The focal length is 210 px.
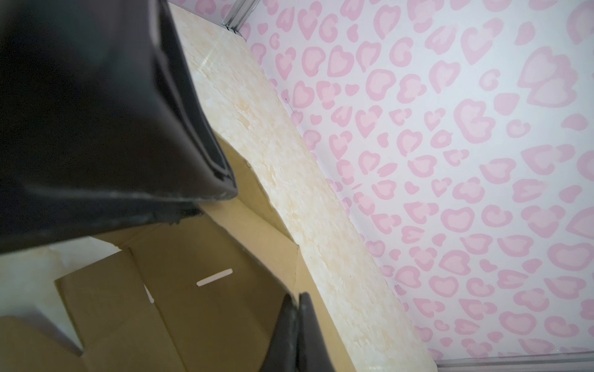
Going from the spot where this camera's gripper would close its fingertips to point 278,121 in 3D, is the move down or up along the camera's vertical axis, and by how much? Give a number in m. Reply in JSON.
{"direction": "up", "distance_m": 0.213}

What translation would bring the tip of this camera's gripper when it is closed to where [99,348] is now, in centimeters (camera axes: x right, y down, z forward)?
(-14.0, 5.8, 5.4)

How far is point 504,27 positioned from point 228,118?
0.590 metres

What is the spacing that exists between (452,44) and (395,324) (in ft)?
2.137

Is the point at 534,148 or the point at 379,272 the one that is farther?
the point at 379,272

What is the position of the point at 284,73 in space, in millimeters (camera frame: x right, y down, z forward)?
(-33, -320, 631)

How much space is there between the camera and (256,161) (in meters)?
0.403

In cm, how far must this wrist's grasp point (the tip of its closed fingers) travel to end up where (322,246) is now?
37.0

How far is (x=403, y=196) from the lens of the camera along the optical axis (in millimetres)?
587

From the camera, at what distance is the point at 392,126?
21.83 inches

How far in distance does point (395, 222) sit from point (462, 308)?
0.297 meters

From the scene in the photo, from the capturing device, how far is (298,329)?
7.3 cm

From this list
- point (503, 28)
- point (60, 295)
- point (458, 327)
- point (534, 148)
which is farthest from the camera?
point (458, 327)

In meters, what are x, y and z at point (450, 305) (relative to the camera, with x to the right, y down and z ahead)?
(0.455, 0.326, 0.610)

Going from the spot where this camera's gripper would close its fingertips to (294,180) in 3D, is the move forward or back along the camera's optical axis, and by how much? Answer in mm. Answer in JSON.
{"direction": "forward", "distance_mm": 388}

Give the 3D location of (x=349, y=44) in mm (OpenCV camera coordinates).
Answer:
(142, -349, 543)

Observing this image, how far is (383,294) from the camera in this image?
575 millimetres

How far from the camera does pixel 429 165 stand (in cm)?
54.4

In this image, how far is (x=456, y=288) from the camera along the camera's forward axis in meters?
0.592

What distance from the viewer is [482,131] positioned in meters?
0.484

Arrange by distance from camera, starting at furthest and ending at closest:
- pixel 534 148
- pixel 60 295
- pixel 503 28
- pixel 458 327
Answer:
pixel 458 327
pixel 534 148
pixel 503 28
pixel 60 295

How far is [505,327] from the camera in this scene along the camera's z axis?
0.565 meters

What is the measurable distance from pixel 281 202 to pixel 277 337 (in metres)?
0.339

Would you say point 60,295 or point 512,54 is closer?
point 60,295

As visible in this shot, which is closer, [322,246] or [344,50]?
[322,246]

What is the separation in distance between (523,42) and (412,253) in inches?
20.20

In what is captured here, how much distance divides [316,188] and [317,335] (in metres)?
0.481
